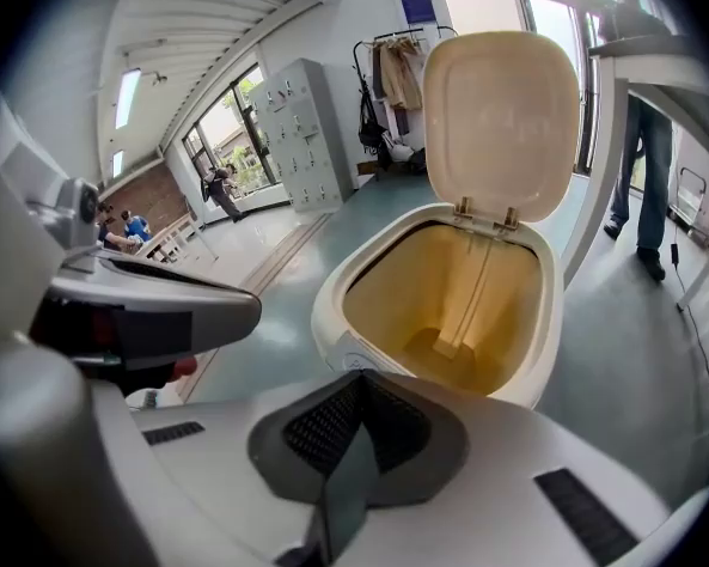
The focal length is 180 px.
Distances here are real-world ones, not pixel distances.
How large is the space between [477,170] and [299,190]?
2.560m

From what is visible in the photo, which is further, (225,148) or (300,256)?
(225,148)

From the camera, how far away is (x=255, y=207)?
135.07 inches

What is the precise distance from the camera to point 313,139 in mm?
1701

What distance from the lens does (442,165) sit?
8.43 inches

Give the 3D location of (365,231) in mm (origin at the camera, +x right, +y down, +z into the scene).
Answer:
(63, -310, 1043)

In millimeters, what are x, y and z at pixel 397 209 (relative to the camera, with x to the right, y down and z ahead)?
(290, -500, 1148)

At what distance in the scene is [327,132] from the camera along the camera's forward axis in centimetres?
168.4

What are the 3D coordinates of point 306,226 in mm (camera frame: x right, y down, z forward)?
(-448, -528, 1608)

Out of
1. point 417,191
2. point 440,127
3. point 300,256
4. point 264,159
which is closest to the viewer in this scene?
point 440,127

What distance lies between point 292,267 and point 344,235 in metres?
0.368

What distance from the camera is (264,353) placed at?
0.626 meters

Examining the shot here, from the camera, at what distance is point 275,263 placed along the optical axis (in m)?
1.262

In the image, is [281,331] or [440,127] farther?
[281,331]

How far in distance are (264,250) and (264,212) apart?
73.34 inches

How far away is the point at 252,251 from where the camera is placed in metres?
2.023

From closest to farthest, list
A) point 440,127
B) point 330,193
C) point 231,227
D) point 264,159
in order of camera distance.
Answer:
point 440,127
point 330,193
point 264,159
point 231,227

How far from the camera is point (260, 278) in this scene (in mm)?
1213

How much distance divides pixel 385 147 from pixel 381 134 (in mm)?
153

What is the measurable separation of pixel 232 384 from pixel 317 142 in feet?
7.537

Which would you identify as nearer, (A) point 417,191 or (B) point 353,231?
(B) point 353,231

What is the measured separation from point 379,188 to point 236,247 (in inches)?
84.18

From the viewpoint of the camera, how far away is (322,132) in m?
1.622
